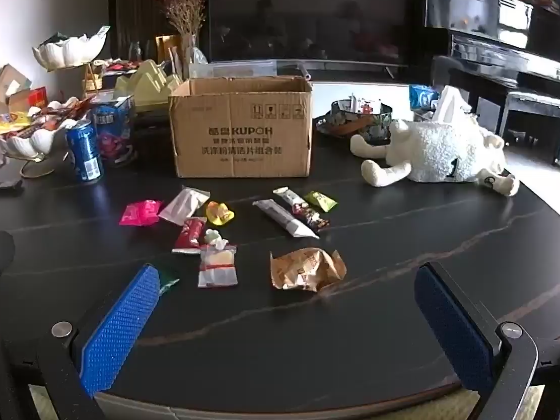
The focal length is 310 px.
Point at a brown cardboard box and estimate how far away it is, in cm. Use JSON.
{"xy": [230, 127], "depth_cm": 49.4}
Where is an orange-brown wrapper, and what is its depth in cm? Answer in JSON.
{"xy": [308, 268], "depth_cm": 30.0}
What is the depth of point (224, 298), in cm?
30.2
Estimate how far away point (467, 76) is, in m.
1.815
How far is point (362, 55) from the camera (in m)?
1.814
